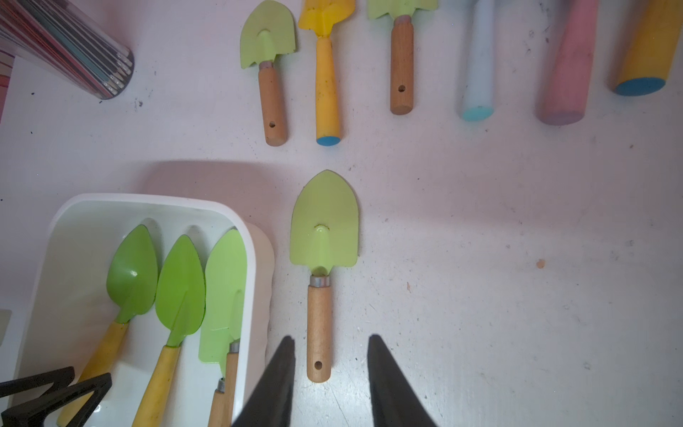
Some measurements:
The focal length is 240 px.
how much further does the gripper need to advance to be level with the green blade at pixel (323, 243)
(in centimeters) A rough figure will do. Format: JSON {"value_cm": 14}
